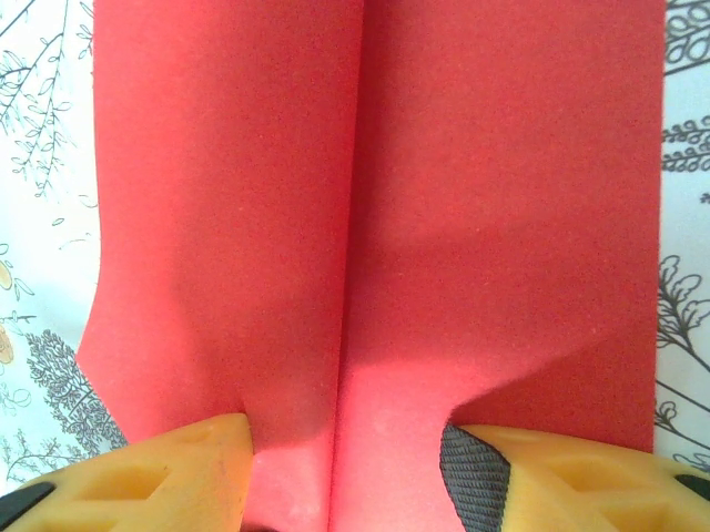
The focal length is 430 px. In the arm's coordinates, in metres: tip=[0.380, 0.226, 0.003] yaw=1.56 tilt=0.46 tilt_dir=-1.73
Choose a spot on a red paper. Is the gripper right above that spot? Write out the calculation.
Red paper: pixel (499, 307)
Where the gripper would land: (363, 430)
Error right in the image ≈ 0.026 m
Error up in the image ≈ 0.036 m
Image right, in the arm's axes = (cos(yaw), sin(yaw)) = (cos(1.56), sin(1.56)) = (0.011, 1.000)
Image up, in the arm's axes = (-sin(yaw), cos(yaw)) = (-1.000, 0.011)
Move = error right × image right + error up × image up = 0.026 × (0.011, 1.000) + 0.036 × (-1.000, 0.011) = (-0.036, 0.026) m
Target = tip + move = (0.380, 0.226) + (-0.036, 0.026) = (0.344, 0.252) m
Distance to move = √((-0.036)² + 0.026²) = 0.044 m
Lined up (within 0.02 m)? 0.044 ≥ 0.02, so no
